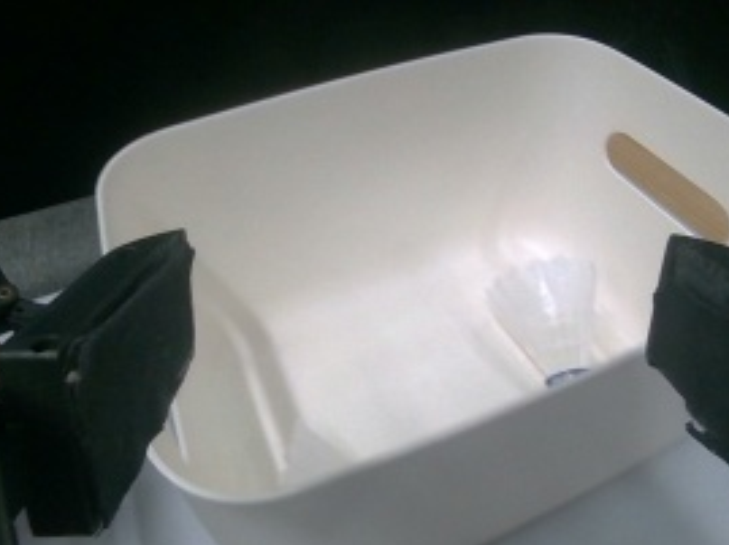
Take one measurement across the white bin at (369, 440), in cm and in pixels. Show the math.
True span ≈ 21.8 cm
Opposite edges: (431, 57), (544, 510)
Span in pixels = sqrt((544 - 431)^2 + (510 - 57)^2) = 467 px
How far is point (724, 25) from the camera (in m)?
1.26
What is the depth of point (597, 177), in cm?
33.2
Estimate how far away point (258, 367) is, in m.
0.34
